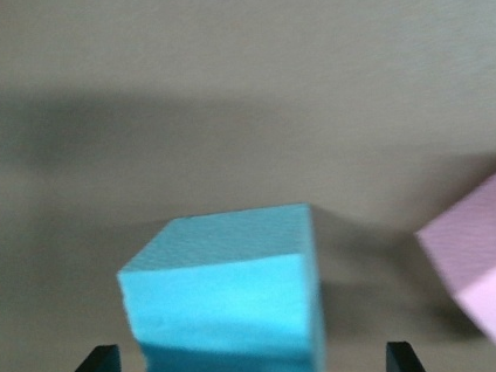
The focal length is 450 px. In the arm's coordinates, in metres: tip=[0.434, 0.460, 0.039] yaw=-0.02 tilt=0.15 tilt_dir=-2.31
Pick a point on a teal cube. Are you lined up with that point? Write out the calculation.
Teal cube: at (226, 315)
Where the gripper would land: (255, 349)
Offset right in the picture ≈ -0.004 m
Offset up in the picture ≈ 0.029 m
Picture right, in the arm's axes = (cos(yaw), sin(yaw)) = (cos(-0.02), sin(-0.02)) = (1.000, -0.020)
Picture up, in the arm's axes = (-sin(yaw), cos(yaw)) = (0.020, 1.000)
Move = offset right × picture right + offset up × picture up = -0.004 × (1.000, -0.020) + 0.029 × (0.020, 1.000) = (-0.003, 0.029) m
New position = tip + move = (0.434, 0.460) + (-0.003, 0.029) = (0.431, 0.489) m
Distance to move = √((-0.003)² + 0.029²) = 0.029 m
Lined up (within 0.02 m)? 0.029 ≥ 0.02, so no
